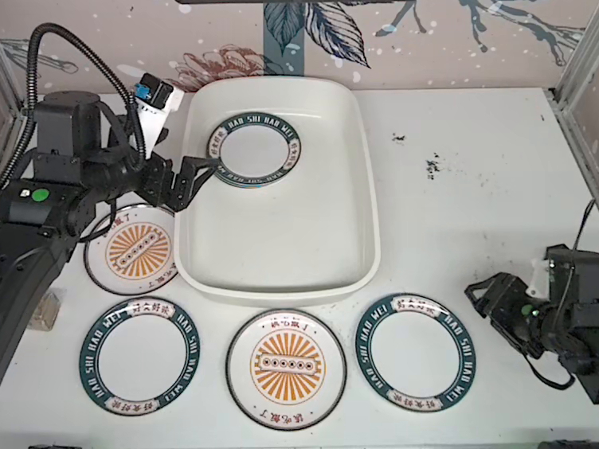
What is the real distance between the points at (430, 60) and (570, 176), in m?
0.35
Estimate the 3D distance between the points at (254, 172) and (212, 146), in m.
0.10
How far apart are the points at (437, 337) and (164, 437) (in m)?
0.43
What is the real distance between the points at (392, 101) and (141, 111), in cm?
70.3
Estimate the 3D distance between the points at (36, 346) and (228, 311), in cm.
29.7
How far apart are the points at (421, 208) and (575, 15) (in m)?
0.48
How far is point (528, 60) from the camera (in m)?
1.21
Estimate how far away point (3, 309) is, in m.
0.47
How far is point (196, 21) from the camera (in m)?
1.15
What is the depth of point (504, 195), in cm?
108.1
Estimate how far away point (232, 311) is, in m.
0.92
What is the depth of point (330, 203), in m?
1.05
